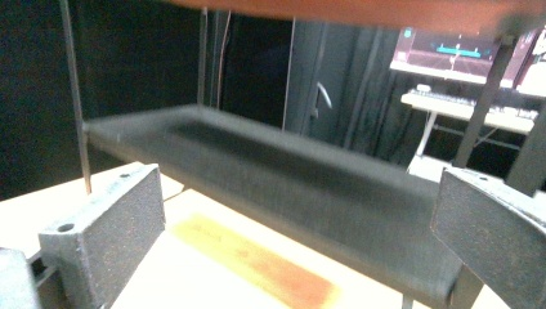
Q: Give me the depth of pixel 182,196. [inches] Reply in plain English.
A: Pixel 182,196 has a depth from the camera of 18.5 inches.
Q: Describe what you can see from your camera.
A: A dark rack with a long, tray-like shelf and thin upright posts stands on a pale, brightly lit surface, with an orange piece across the top of the view. Two grey gripper fingers reach in from the left and right edges. In the background are dark drapes and a white stand with equipment and a lit screen.
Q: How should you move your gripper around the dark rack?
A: Approach slowly and keep the fingers clear of its thin upright posts so you don't knock it over.
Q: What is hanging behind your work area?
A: Dark curtains or drapes.
